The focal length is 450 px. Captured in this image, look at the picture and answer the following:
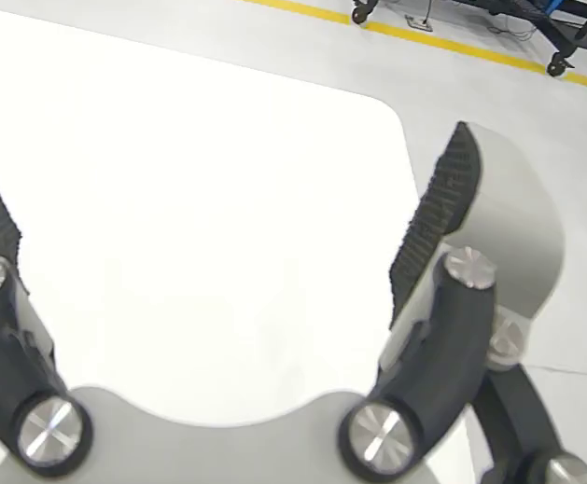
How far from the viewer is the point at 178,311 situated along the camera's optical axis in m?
0.288

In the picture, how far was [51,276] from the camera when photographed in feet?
0.875

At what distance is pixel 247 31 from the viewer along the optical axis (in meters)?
1.639

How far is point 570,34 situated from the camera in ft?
7.407

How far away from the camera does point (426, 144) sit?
1.562 m

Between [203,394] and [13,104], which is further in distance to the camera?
[13,104]

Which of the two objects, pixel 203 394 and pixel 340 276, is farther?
pixel 340 276

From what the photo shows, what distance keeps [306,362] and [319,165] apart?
0.536ft

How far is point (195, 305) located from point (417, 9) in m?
2.283

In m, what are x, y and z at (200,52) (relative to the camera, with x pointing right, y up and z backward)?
(-0.315, 0.672, -1.482)

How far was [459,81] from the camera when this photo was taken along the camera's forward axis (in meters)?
1.850

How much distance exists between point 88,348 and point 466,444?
0.233 metres

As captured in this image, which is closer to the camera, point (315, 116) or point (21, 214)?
point (21, 214)

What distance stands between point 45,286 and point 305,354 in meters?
0.167

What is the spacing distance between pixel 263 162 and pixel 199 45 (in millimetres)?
1342

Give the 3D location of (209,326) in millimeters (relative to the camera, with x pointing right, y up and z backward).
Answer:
(-52, -52, -291)

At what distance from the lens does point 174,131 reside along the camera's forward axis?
0.357 metres

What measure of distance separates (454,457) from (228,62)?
4.720ft

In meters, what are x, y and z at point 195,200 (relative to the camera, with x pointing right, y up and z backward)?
(-0.071, 0.030, -0.331)

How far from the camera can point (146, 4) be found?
1.549 metres

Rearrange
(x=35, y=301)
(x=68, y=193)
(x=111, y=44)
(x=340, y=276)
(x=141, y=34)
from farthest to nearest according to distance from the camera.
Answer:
1. (x=141, y=34)
2. (x=111, y=44)
3. (x=340, y=276)
4. (x=68, y=193)
5. (x=35, y=301)

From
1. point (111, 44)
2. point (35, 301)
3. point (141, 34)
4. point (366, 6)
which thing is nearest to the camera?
point (35, 301)

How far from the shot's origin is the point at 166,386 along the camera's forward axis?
265 mm
